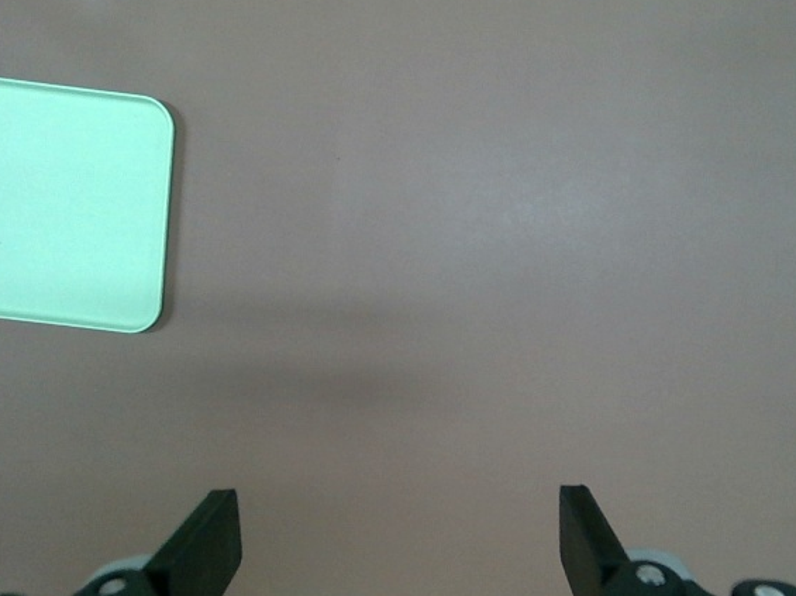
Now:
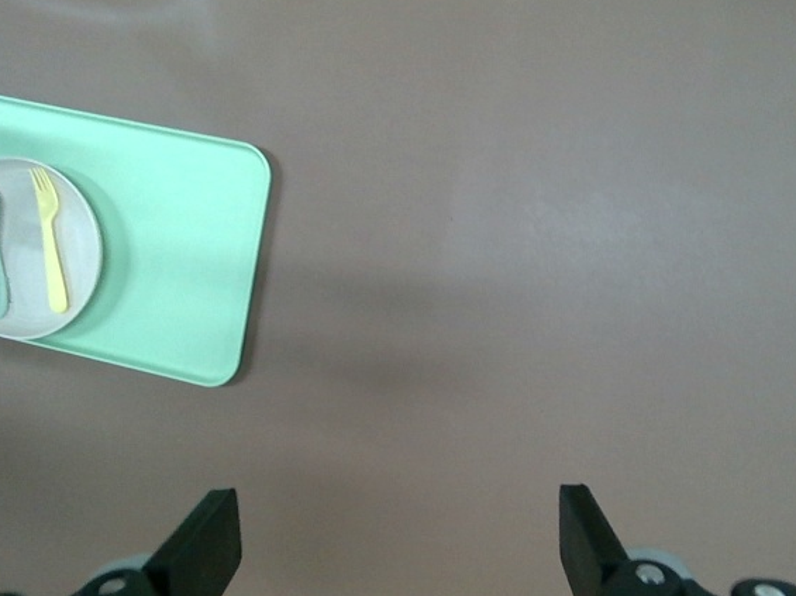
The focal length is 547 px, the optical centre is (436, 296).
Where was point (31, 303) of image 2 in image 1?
out of view
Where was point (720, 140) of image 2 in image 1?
[568, 72]
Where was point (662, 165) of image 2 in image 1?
[521, 97]
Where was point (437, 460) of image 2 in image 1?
[344, 379]
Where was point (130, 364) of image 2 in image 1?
[39, 318]
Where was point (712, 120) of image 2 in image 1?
[560, 55]
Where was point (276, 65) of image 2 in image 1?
[161, 20]
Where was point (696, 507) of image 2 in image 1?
[574, 397]
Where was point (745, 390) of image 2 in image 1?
[606, 291]
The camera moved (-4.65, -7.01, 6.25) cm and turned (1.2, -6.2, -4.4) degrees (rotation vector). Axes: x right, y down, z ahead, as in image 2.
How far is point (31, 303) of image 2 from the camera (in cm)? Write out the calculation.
Same point in image 1: out of view, so can't triangulate
Depth ≈ 60.2 cm
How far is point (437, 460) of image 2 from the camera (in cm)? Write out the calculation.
Same point in image 1: (344, 379)
Lens distortion: small
Without the rotation = (344, 379) rotated by (-1.2, 6.2, 4.4) degrees = (397, 385)
Disparity in y = 385 - 460 = -75 px
Pixels from centre = 385 - 296 = 89 px
Depth = (focal length × move down - pixels from centre × move ahead) / disparity = (547 × (-7.01) - 89 × 6.25) / (-75) = (-3834.47 - 556.25) / (-75) = -4390.72 / (-75) = 58.5 cm
